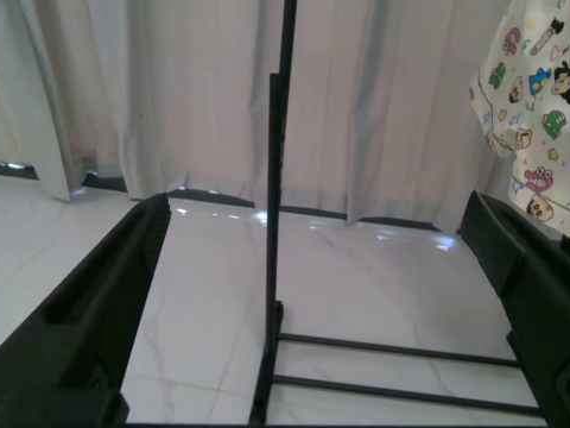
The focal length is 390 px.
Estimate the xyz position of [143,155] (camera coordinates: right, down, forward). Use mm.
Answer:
(-601, -249, 1638)

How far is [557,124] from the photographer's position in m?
0.63

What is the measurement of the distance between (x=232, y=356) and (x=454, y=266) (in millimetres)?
902

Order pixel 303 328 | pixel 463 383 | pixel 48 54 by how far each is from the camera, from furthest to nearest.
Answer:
pixel 48 54
pixel 303 328
pixel 463 383

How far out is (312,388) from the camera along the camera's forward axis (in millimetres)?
961

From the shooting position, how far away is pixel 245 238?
5.005 feet

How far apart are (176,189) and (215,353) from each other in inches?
36.34

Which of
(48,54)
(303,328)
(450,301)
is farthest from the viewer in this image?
(48,54)

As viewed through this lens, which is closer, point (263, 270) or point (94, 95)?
point (263, 270)

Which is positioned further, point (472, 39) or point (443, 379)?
point (472, 39)

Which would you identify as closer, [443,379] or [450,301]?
[443,379]

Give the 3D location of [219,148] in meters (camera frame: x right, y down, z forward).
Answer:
(-0.281, -0.282, 1.658)

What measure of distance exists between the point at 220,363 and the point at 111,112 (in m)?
1.13

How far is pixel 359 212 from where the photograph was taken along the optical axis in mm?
1651

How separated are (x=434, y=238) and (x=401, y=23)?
33.26 inches

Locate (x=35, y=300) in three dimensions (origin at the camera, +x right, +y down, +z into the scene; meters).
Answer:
(-0.768, 0.266, 1.174)

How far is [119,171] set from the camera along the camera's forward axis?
176.4cm

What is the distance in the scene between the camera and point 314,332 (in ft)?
3.70

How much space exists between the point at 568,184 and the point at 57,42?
5.580ft

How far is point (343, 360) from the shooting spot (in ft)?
3.42

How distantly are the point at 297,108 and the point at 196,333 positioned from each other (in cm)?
91.5

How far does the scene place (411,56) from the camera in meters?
1.38

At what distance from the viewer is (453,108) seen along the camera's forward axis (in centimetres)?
144.8
